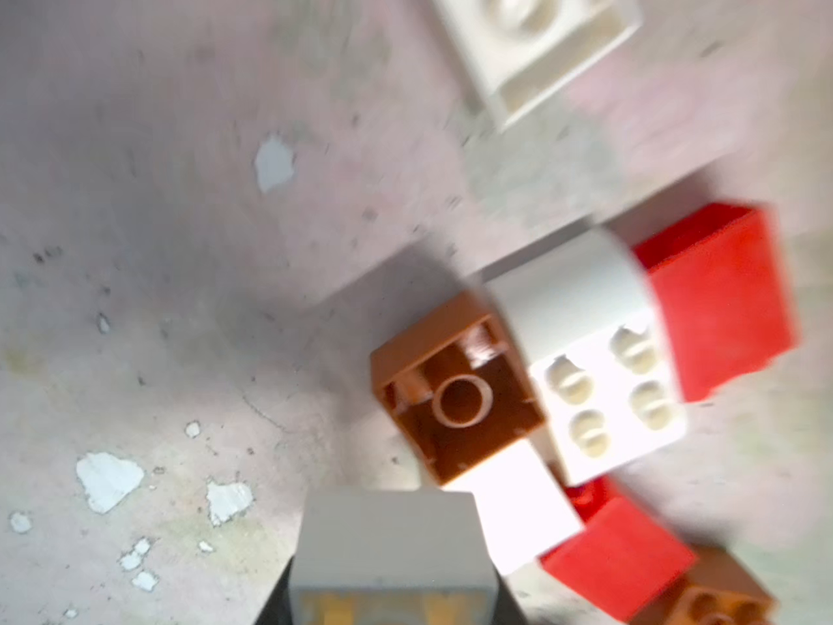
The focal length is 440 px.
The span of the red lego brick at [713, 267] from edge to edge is 2.9 cm.
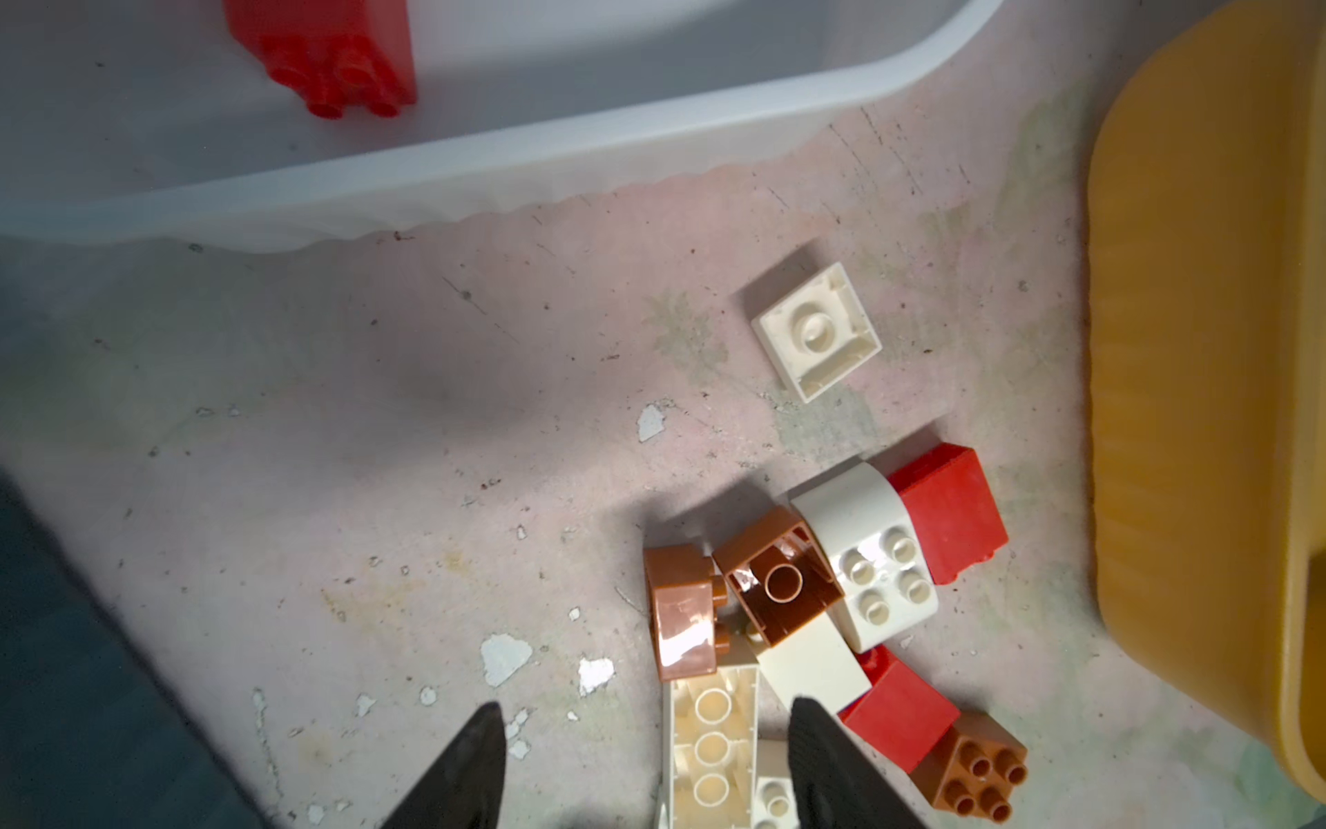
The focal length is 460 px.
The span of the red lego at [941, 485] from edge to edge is 3.1 cm.
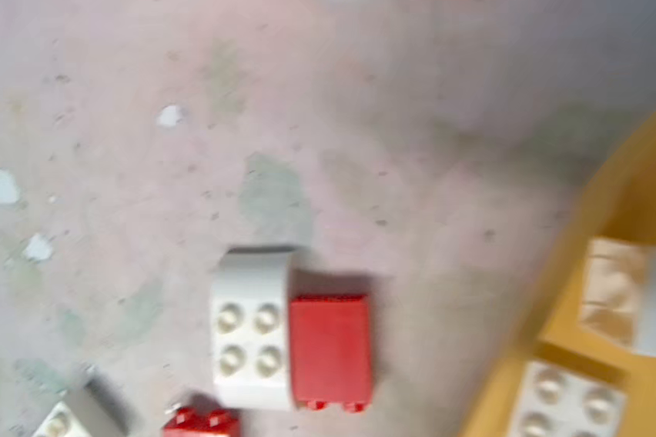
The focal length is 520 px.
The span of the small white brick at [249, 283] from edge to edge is 3.2 cm.
